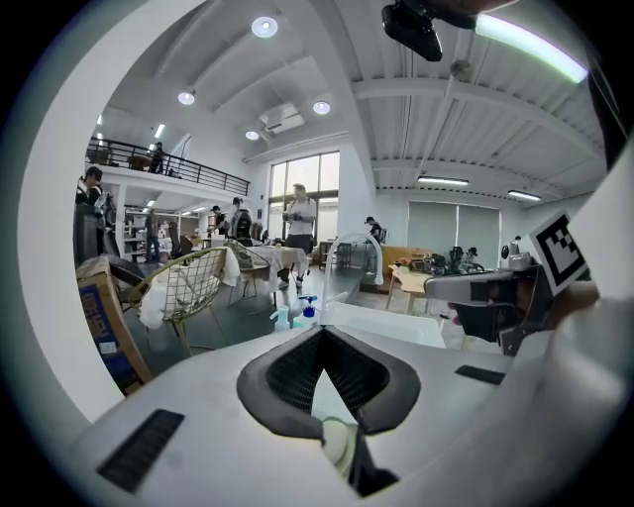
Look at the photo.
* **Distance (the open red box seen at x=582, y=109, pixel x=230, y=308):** Not found.
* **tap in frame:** Yes.
